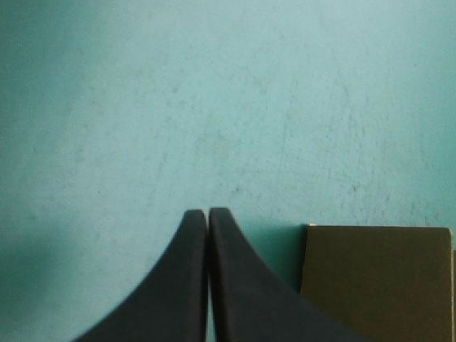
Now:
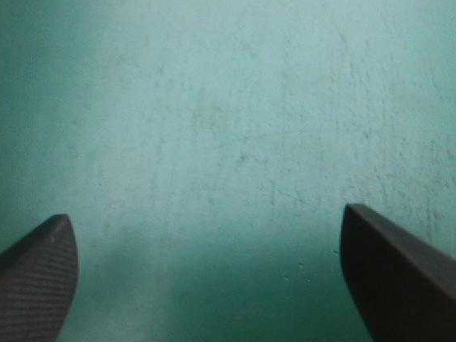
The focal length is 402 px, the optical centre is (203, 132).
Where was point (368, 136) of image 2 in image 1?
[355, 189]
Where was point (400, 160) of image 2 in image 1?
[381, 217]
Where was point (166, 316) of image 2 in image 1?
hidden
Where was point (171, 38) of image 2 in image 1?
[190, 61]
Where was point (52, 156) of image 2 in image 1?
[57, 156]
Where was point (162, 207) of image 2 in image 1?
[154, 226]
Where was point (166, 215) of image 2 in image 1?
[157, 235]
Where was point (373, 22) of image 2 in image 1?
[375, 81]
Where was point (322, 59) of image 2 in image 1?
[325, 107]
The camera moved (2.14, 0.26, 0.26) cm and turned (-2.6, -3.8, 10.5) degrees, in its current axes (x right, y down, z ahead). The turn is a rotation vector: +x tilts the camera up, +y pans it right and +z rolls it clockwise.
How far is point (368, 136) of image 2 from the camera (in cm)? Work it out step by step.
In image 1: (355, 189)
Lens distortion: small
Corrected for the turn = (355, 189) rotated by (2.6, 3.8, -10.5) degrees = (392, 140)
Parallax in x = 392 - 368 = 24 px
Pixels from centre = 392 - 203 = 189 px
Depth = (focal length · move right - pixels from centre · move ahead) / parallax = (402 · 2.14 - 189 · 0.26) / 24 = (860.28 - 49.14) / 24 = 811.14 / 24 = 33.8 cm
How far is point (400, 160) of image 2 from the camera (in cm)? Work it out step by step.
In image 1: (381, 217)
Lens distortion: small
Corrected for the turn = (381, 217) rotated by (2.6, 3.8, -10.5) degrees = (424, 164)
Parallax in x = 424 - 400 = 24 px
Pixels from centre = 424 - 203 = 221 px
Depth = (focal length · move right - pixels from centre · move ahead) / parallax = (402 · 2.14 - 221 · 0.26) / 24 = (860.28 - 57.46) / 24 = 802.82 / 24 = 33.5 cm
